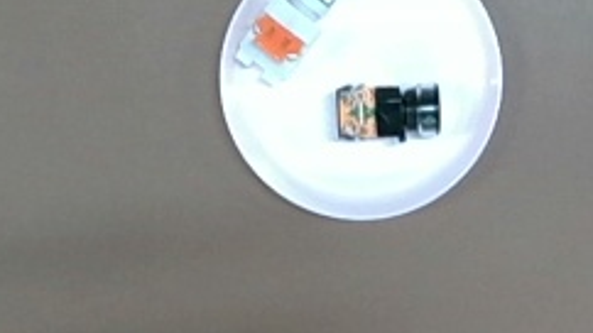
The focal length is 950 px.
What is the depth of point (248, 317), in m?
0.652
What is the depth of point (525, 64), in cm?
63.2
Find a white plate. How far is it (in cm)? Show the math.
Pixel: (405, 23)
Endpoints: (221, 78), (501, 78)
Size in pixels = 501 - 221 = 280 px
True size ≈ 18.2 cm
Distance from the camera = focal length × true size / size in pixels = 950 × 18.2 / 280 = 61.8 cm
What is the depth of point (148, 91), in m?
0.635
